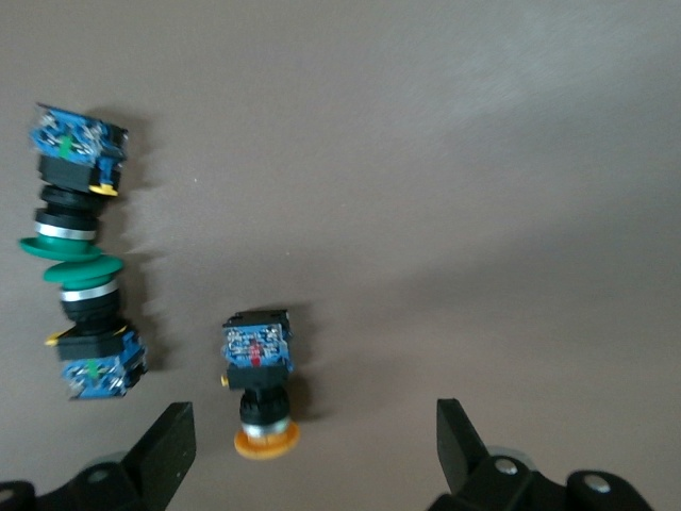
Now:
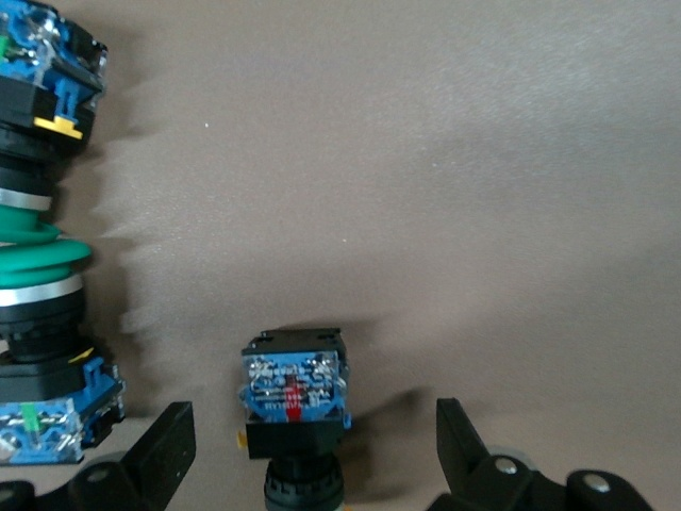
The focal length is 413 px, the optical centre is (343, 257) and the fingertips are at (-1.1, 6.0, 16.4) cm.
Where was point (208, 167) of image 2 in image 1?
[197, 207]
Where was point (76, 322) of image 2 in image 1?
[115, 310]
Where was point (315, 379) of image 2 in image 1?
[267, 341]
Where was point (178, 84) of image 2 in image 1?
[175, 153]
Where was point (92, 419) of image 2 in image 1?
[129, 370]
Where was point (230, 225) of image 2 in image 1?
[213, 244]
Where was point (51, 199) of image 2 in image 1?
[95, 232]
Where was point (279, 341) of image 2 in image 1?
[246, 318]
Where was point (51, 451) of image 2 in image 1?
[105, 389]
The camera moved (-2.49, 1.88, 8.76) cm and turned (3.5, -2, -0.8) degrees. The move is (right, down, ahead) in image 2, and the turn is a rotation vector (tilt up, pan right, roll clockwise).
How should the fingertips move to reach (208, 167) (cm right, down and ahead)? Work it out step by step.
Match in image 1: (197, 207)
Lens distortion: small
Without the rotation = (197, 207) rotated by (-3.5, 2, 0.8) degrees = (214, 231)
Disparity in y = 231 - 167 = 64 px
Pixels from centre = 231 - 257 = -26 px
Depth = (focal length * move down - pixels from centre * move ahead) / disparity = (413 * 1.88 - (-26) * 8.76) / 64 = (776.44 - (-227.76)) / 64 = 1004.2 / 64 = 15.7 cm
Right of the camera = (x - centre x) * depth / focal length = (208 - 343) * 15.7 / 413 = -5.1 cm
Down from the camera = (y - centre y) * depth / focal length = (167 - 257) * 15.7 / 413 = -3.4 cm
Offset = (right, down, depth) - fingertips = (-5.1, -3.4, 15.7) - (-1.1, 6.0, 16.4) = (-4.0, -9.4, -0.7) cm
Would closing now pinch that exact spot? no
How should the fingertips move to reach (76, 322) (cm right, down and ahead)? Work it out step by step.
Match in image 1: (115, 310)
Lens distortion: small
Without the rotation = (115, 310) rotated by (-3.5, 2, 0.8) degrees = (131, 332)
Disparity in x = 131 - 76 = 55 px
Pixels from centre = 131 - 343 = -212 px
Depth = (focal length * move right - pixels from centre * move ahead) / disparity = (413 * (-2.49) - (-212) * 8.76) / 55 = (-1028.37 - (-1857.12)) / 55 = 828.75 / 55 = 15.1 cm
Right of the camera = (x - centre x) * depth / focal length = (76 - 343) * 15.1 / 413 = -9.8 cm
Down from the camera = (y - centre y) * depth / focal length = (322 - 257) * 15.1 / 413 = 2.4 cm
Offset = (right, down, depth) - fingertips = (-9.8, 2.4, 15.1) - (-1.1, 6.0, 16.4) = (-8.7, -3.6, -1.3) cm
Would closing now pinch that exact spot? no
